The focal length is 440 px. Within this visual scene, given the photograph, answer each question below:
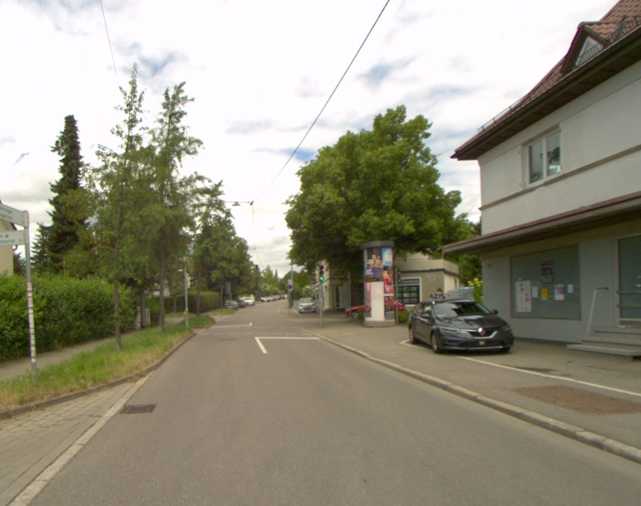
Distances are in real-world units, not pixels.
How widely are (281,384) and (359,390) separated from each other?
147 centimetres

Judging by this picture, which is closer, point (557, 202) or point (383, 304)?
point (557, 202)

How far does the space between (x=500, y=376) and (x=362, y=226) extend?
61.4ft

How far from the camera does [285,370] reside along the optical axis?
10.4 metres

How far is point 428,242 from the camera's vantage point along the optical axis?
2462cm

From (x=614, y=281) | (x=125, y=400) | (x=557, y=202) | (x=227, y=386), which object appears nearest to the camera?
(x=125, y=400)

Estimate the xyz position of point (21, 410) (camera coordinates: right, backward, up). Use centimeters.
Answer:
(-435, -533, -226)

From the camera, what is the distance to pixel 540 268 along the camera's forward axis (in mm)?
14185

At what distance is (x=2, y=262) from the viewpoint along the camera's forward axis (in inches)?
857

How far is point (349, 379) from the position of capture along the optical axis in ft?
31.8

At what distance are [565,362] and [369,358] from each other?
433cm

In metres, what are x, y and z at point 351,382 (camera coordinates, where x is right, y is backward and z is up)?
(0.56, -9.20, -2.71)

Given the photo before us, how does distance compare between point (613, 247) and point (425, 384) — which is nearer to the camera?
point (425, 384)

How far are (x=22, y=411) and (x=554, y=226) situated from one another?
11.7 m

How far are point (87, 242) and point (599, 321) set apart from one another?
24657 mm

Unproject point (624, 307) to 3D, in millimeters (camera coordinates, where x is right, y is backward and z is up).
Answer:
(6427, -11499, -1333)

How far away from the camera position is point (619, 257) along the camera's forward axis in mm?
11729

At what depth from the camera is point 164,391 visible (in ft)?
25.3

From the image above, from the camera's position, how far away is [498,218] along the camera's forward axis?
16.1 m

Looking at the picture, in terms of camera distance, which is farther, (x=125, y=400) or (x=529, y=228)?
(x=529, y=228)

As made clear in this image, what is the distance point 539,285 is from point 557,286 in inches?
30.5

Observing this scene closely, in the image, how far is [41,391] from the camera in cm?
588

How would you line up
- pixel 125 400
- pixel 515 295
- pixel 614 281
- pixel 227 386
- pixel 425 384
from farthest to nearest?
pixel 515 295, pixel 614 281, pixel 425 384, pixel 227 386, pixel 125 400
